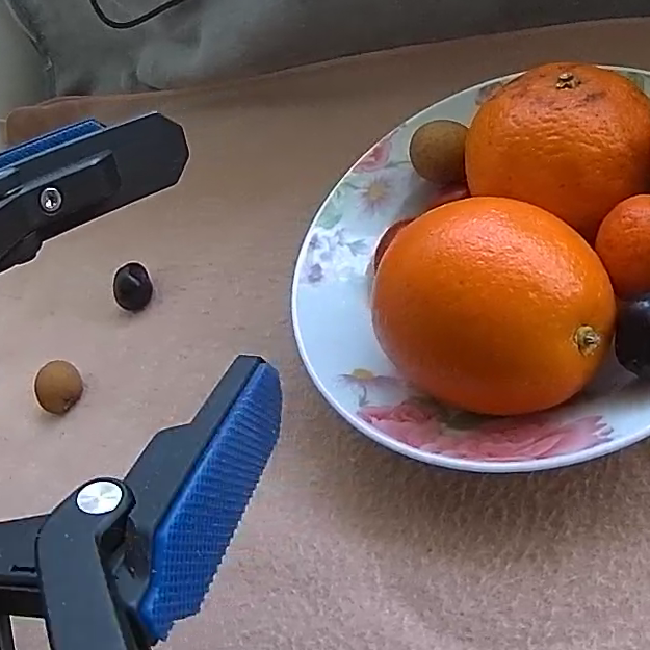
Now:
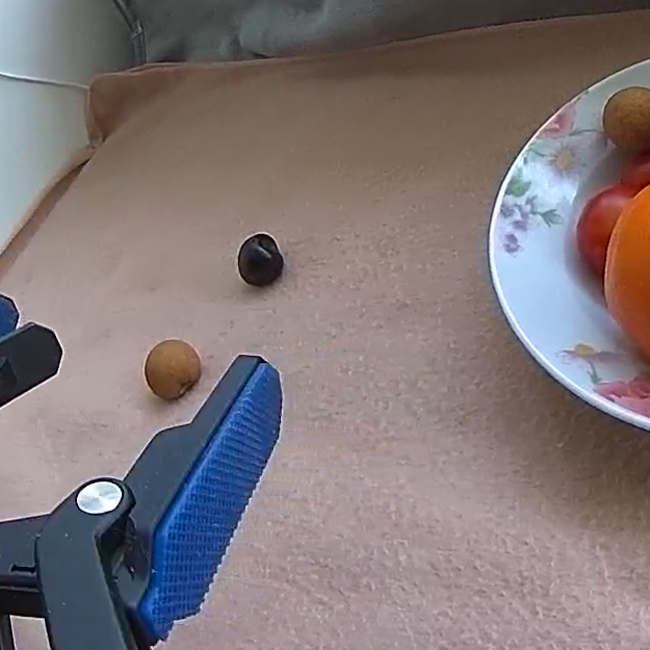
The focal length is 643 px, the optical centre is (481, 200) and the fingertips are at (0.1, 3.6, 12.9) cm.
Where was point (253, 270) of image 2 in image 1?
[125, 297]
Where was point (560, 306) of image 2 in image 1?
[350, 332]
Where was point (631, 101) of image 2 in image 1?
[430, 135]
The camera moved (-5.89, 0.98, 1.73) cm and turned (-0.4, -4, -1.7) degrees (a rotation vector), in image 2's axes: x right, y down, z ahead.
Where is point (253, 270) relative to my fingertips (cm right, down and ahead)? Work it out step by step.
Match in image 1: (125, 297)
Lens distortion: too large to triangulate
Estimated depth ~ 29.4 cm
Right of the camera ~ -11.0 cm
Down from the camera ~ 3.4 cm
Offset = (right, down, depth) - fingertips = (-11.0, 3.4, 29.4) - (0.1, 3.6, 12.9) = (-11.1, -0.2, 16.5) cm
Between the fingers? no
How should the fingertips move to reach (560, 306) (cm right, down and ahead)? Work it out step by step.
Match in image 1: (350, 332)
Lens distortion: small
With the camera's turn undone = (350, 332) rotated by (0.4, 4, 1.7) degrees = (393, 323)
Disparity in x = 393 - 560 = -167 px
Pixels from centre = 393 - 481 = -88 px
Depth = (focal length * move right - pixels from centre * move ahead) / disparity = (643 * (-5.89) - (-88) * 1.73) / (-167) = (-3787.27 - (-152.24)) / (-167) = -3635.03 / (-167) = 21.8 cm
Right of the camera = (x - centre x) * depth / focal length = (560 - 481) * 21.8 / 643 = 2.7 cm
Down from the camera = (y - centre y) * depth / focal length = (306 - 200) * 21.8 / 643 = 3.6 cm
Offset = (right, down, depth) - fingertips = (2.7, 3.6, 21.8) - (0.1, 3.6, 12.9) = (2.6, 0.0, 8.9) cm
Between the fingers? no
